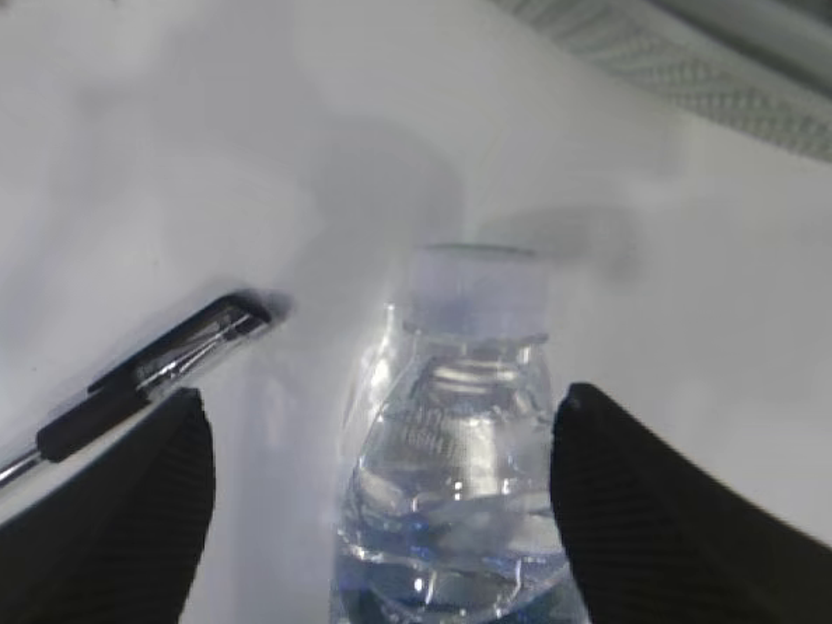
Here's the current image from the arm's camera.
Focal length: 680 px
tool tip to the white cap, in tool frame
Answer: Right: 19 mm / up: 6 mm / forward: 32 mm
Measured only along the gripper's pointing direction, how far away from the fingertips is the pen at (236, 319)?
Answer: 59 mm
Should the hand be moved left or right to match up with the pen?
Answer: Left
